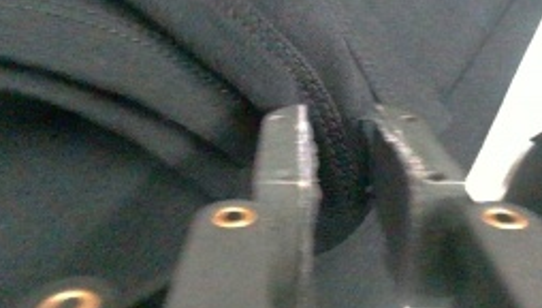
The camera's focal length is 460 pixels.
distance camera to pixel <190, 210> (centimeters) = 11.5
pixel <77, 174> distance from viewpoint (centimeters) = 11.2
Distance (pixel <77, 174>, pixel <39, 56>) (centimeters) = 3.1
